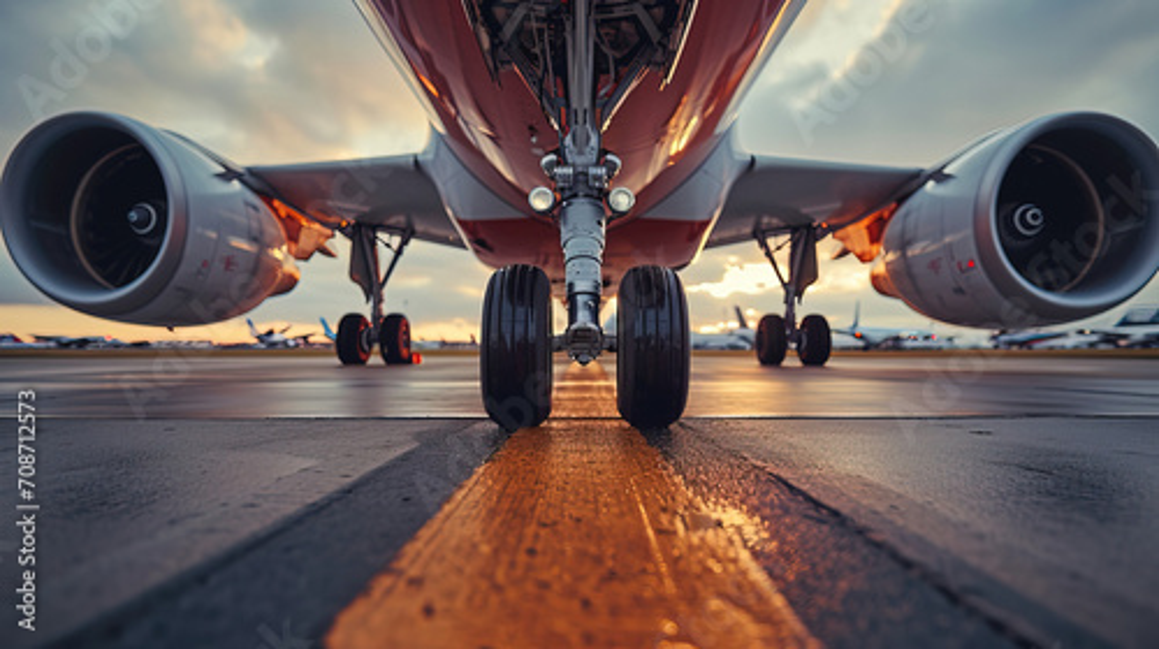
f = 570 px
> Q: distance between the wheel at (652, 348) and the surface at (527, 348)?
~66 centimeters.
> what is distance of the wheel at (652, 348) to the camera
~292 centimeters.
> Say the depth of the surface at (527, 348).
~299 centimeters.
